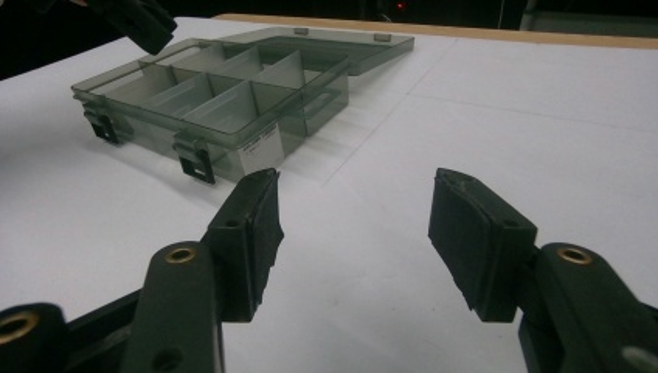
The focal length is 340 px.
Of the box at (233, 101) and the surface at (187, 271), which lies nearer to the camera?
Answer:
surface at (187, 271)
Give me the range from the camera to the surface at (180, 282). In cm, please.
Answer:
6.2
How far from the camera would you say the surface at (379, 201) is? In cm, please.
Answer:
19.6
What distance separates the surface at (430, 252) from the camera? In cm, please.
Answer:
16.5
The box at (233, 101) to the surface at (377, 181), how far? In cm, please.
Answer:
11.7
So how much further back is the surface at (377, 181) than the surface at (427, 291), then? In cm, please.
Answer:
6.0
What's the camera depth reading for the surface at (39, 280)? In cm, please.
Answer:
17.6
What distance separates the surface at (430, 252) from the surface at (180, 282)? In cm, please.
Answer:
13.0
